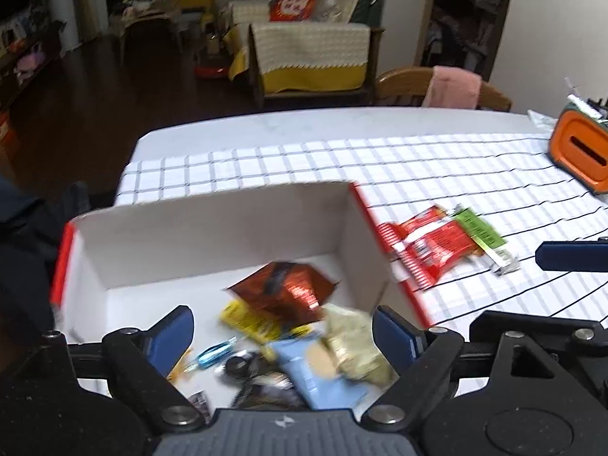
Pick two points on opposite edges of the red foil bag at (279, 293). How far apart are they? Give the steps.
Actual size ≈ 4.9 cm
Opposite edges: (269, 313), (297, 263)
Size in the image = √((297 - 269)² + (313 - 263)²) = 57 px
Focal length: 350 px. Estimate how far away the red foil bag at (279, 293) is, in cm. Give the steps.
Depth = focal length · actual size / size in the image = 350 · 4.9 / 57 = 30.1 cm
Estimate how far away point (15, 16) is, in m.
2.433
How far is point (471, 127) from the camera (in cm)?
66.5
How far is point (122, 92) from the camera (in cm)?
238.6
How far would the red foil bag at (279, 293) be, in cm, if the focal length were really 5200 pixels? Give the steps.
Depth = focal length · actual size / size in the image = 5200 · 4.9 / 57 = 447.0 cm
